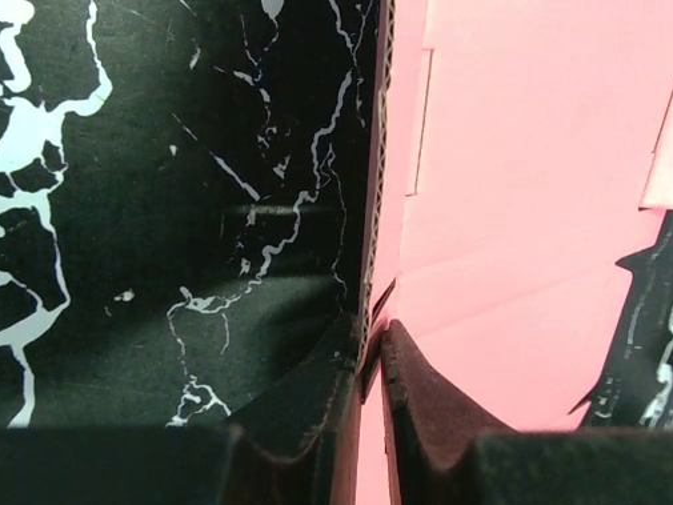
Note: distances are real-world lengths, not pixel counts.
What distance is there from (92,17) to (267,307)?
8.7cm

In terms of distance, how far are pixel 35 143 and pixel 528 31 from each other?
13.1 centimetres

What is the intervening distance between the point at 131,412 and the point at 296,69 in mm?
104

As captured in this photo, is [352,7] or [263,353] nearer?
[352,7]

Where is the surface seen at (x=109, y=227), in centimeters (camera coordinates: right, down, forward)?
(-5.4, -0.6, 14.2)

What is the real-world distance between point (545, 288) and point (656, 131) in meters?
0.072

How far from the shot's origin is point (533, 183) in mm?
190

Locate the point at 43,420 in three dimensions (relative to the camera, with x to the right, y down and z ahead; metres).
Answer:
(-0.075, 0.043, 0.152)

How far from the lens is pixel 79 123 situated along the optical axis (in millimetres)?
131

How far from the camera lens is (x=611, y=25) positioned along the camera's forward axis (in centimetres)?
17.7

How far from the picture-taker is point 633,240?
0.235 m

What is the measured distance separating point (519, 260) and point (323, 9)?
0.109m

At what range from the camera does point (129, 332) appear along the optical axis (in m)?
0.155

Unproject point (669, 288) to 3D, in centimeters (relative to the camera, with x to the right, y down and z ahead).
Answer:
(18.5, 2.0, 30.6)

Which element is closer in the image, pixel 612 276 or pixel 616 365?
pixel 612 276

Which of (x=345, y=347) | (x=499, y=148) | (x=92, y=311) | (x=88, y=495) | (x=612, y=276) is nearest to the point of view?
(x=88, y=495)

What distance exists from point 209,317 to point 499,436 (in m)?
0.139

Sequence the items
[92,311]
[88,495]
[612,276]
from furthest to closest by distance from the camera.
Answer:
[612,276] > [92,311] > [88,495]

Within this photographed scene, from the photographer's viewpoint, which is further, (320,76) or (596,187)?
(596,187)

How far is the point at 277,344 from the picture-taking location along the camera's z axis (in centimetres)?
18.1

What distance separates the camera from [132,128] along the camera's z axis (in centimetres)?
13.7

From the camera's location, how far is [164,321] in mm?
159

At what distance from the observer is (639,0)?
0.584ft
